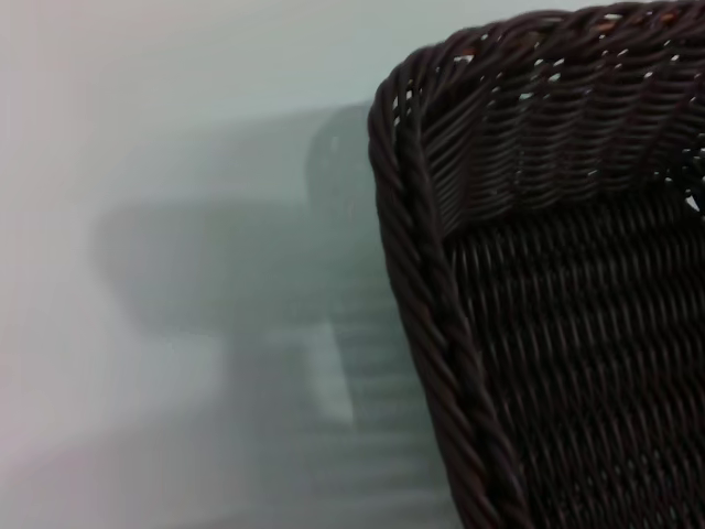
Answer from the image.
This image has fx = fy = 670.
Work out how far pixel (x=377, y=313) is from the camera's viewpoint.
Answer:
It's about 29.4 centimeters away.
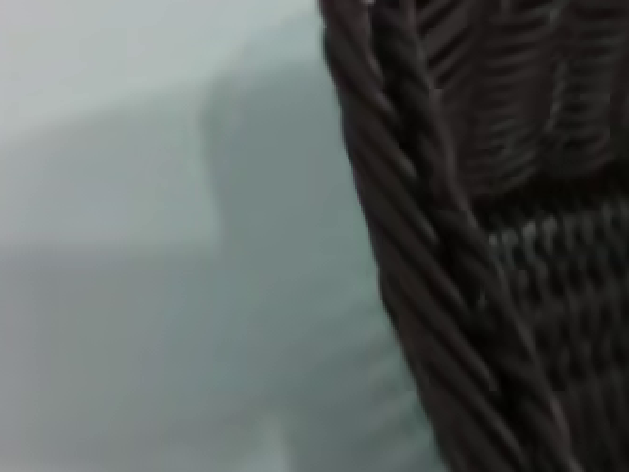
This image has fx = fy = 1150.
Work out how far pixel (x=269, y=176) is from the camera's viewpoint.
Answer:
It's about 32.5 centimeters away.
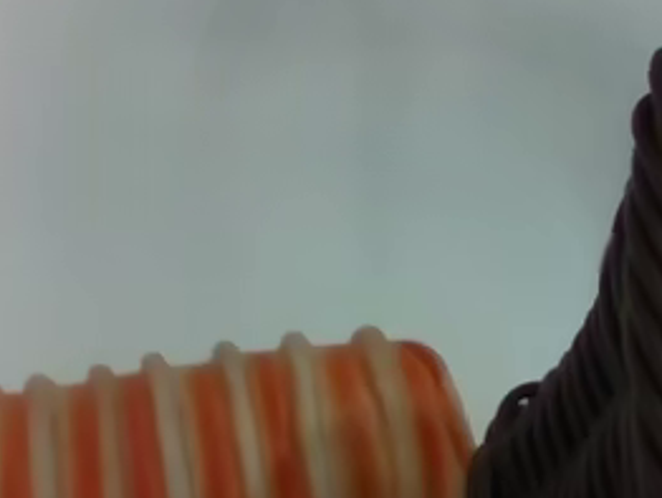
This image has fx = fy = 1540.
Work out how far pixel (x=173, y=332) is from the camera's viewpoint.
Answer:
It's about 36.5 centimeters away.
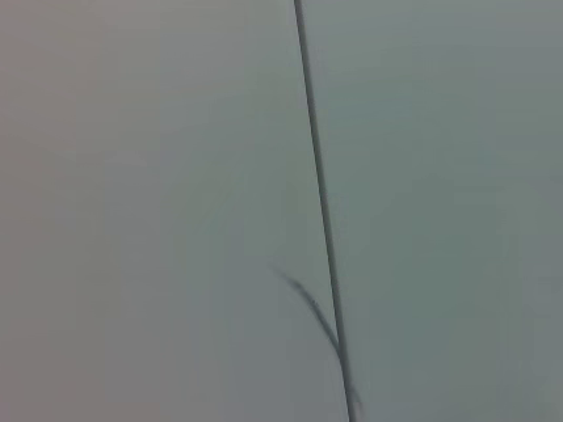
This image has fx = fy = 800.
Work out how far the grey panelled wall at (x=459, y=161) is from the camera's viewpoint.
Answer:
It's about 54.3 centimeters away.
